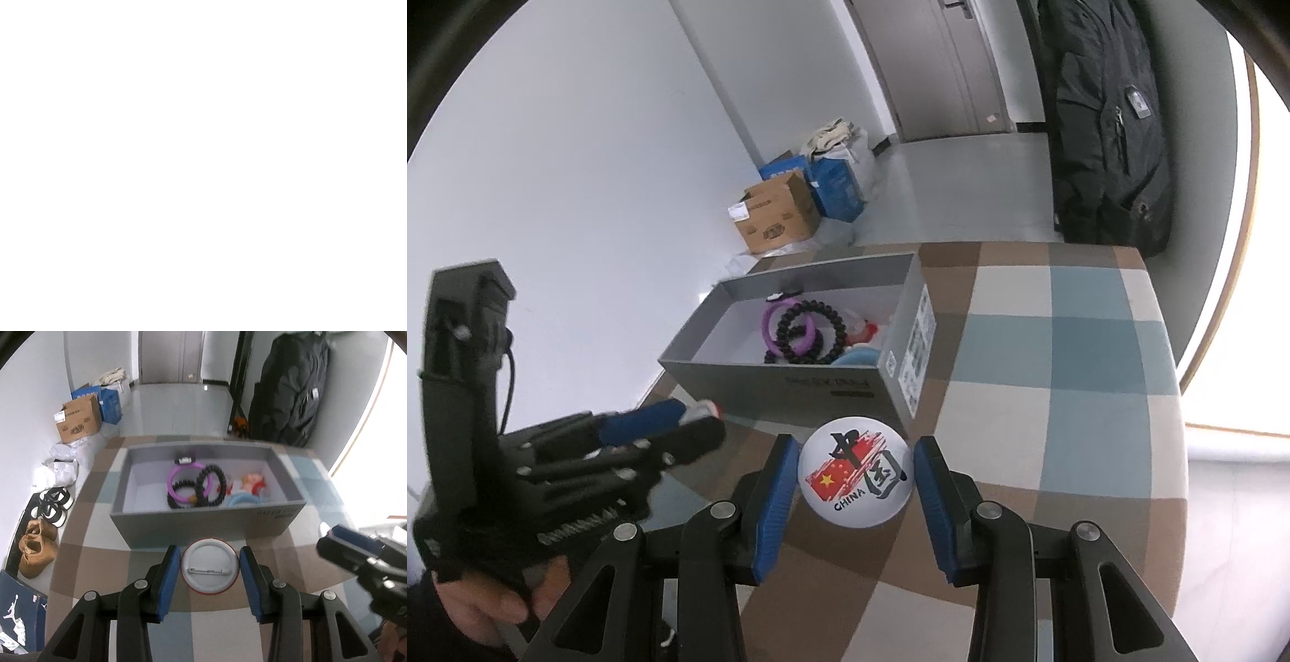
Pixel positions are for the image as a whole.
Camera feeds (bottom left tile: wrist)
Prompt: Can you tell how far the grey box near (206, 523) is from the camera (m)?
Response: Maybe 0.149 m.

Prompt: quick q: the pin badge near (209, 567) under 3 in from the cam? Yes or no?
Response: No

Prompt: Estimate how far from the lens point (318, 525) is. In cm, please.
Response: Somewhere near 20.8 cm.

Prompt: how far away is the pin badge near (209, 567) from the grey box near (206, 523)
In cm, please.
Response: Straight line: 4.5 cm.

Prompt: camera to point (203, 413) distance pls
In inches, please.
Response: Estimated at 53.5 in.

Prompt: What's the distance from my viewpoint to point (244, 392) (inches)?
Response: It's roughly 46.0 in from the lens.

